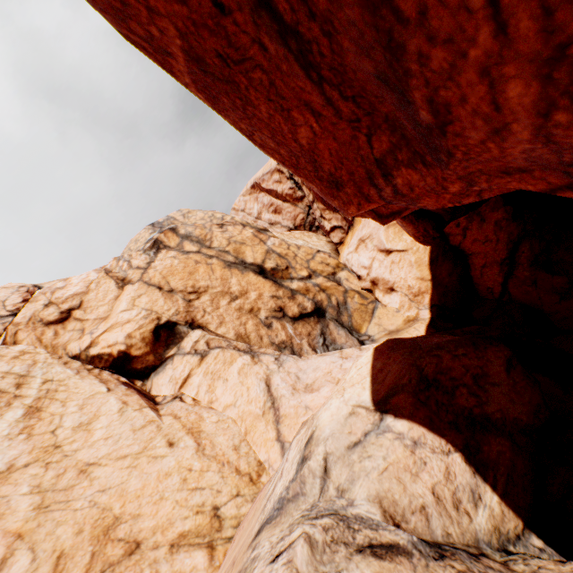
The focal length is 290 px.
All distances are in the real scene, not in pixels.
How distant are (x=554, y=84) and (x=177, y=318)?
1738 cm

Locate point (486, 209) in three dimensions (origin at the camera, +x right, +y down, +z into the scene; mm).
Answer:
(11437, -4426, 16375)

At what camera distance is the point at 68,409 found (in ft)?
37.3

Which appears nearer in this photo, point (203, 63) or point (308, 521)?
point (203, 63)

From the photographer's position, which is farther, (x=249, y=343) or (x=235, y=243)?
(x=235, y=243)

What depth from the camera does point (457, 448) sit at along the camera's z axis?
4.95 meters

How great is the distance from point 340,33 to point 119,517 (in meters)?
11.0

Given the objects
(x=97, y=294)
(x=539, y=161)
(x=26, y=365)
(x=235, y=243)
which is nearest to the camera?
(x=539, y=161)

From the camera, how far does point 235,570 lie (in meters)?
4.43

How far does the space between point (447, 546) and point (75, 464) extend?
1069 cm

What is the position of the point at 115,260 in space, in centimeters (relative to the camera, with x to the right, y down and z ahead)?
(-1194, -185, 2006)

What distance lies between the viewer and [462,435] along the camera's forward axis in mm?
5098

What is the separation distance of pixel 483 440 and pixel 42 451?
12885mm

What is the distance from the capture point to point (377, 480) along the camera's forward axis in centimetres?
457

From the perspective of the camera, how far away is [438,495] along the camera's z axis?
450cm

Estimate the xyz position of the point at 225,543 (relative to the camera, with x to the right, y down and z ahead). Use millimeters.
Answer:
(-1611, 6763, 7527)

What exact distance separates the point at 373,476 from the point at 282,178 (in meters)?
35.7

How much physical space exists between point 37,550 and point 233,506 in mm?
4683

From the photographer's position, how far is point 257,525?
5094 millimetres

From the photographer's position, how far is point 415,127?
2.14 meters

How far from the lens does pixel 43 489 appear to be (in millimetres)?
8469

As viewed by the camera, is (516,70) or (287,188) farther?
(287,188)

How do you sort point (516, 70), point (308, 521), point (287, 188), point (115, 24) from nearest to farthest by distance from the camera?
point (516, 70) → point (115, 24) → point (308, 521) → point (287, 188)
